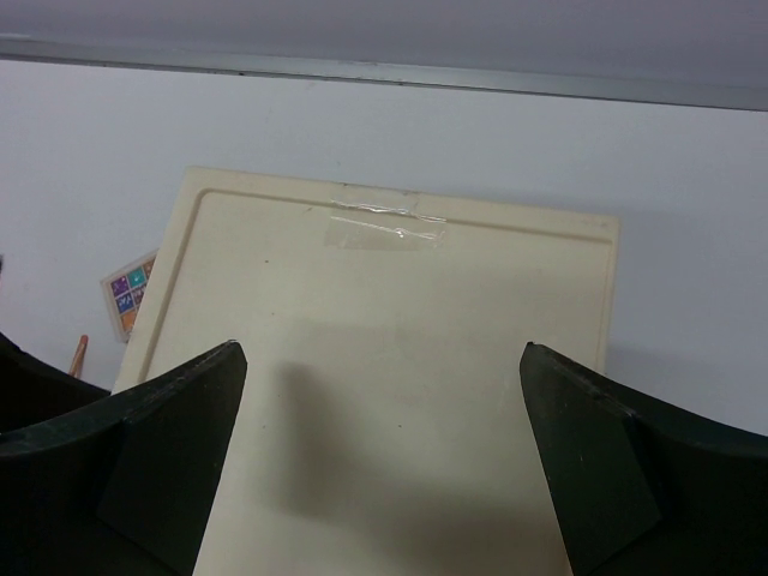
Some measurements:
The horizontal offset in the image from the tool tip to the eyeshadow palette seen at column 124, row 287 is 25.7 cm left.
